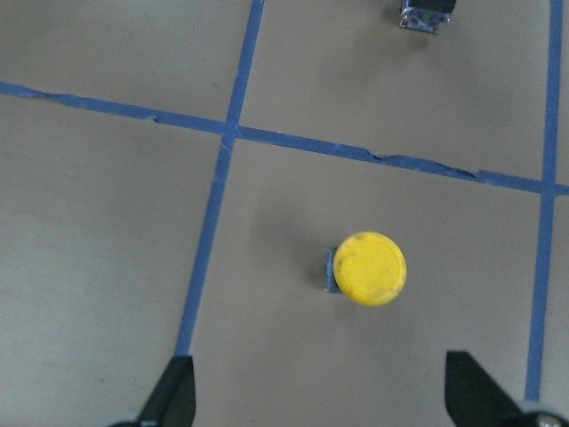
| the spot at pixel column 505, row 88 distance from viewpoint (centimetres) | 31.2 |
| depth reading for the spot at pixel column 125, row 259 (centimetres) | 29.8 |
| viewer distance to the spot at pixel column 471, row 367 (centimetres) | 12.9 |
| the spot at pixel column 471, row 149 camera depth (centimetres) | 30.6 |
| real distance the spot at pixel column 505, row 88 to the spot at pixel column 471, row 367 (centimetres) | 25.7 |
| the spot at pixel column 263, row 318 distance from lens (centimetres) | 29.2 |
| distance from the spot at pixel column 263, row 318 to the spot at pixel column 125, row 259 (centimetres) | 10.8 |
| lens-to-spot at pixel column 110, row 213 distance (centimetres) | 30.2 |
